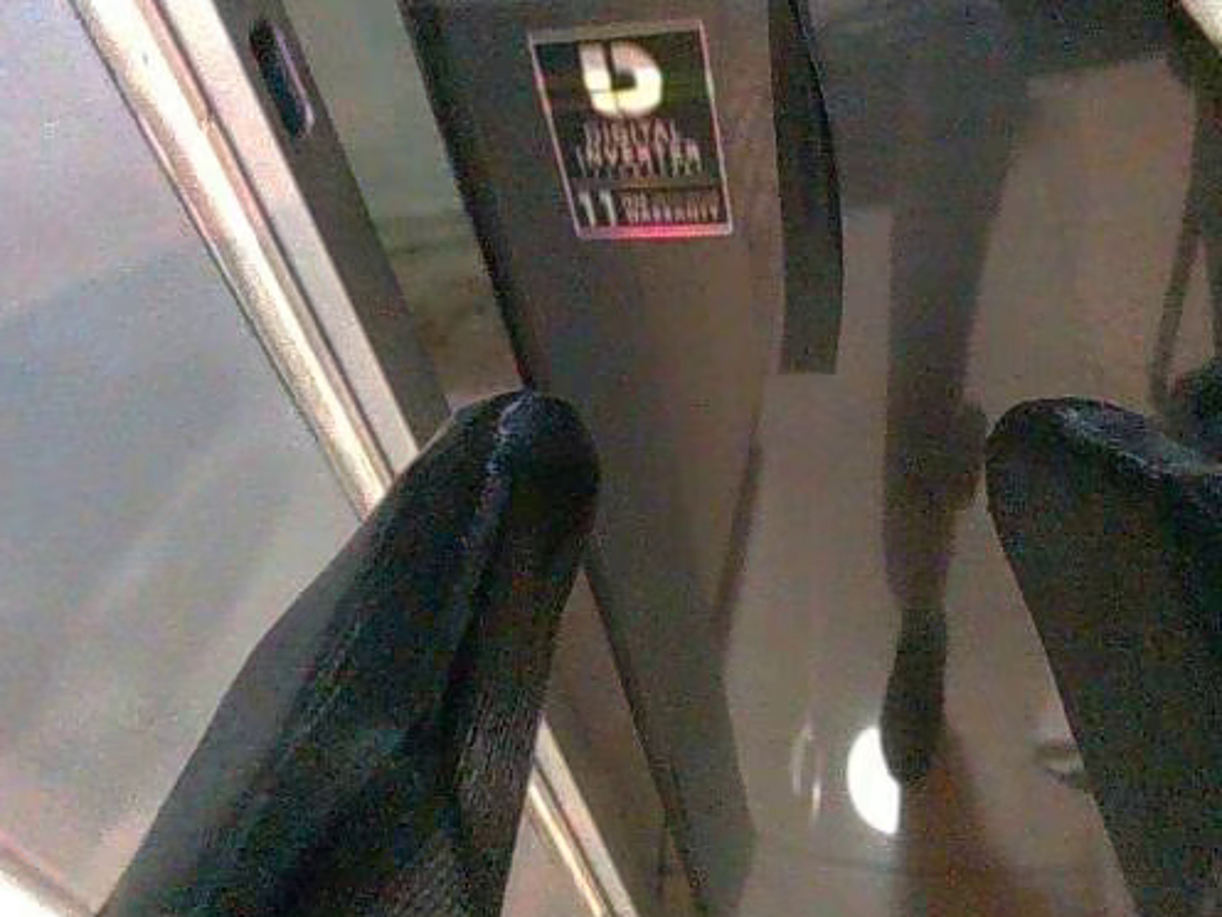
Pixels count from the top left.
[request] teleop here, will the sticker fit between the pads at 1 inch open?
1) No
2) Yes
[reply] 1
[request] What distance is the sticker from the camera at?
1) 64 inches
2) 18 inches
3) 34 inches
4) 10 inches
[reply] 4
